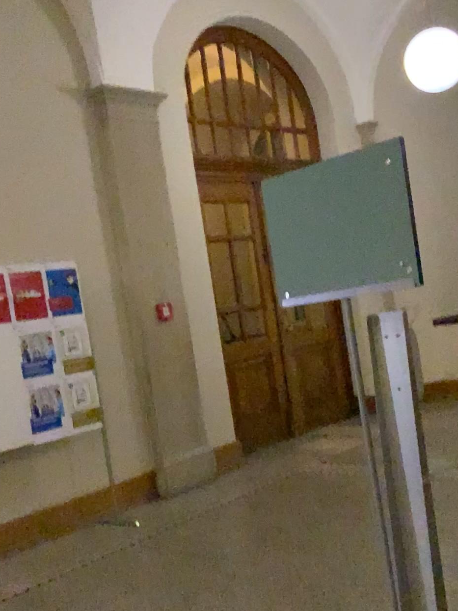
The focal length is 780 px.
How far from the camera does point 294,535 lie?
4798mm

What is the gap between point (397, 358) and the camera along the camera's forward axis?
2.45m

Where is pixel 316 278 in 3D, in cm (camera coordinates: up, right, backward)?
(8, 26, -233)

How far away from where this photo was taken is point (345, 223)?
2259 millimetres

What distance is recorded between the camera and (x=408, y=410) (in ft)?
8.29

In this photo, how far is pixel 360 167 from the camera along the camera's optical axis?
221 cm

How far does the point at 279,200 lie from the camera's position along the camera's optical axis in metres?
2.41

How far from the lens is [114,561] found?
4773 millimetres

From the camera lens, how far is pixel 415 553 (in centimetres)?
247

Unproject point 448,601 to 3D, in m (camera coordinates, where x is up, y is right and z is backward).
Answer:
(-1.31, 0.97, -3.43)

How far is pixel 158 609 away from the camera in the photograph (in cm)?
387
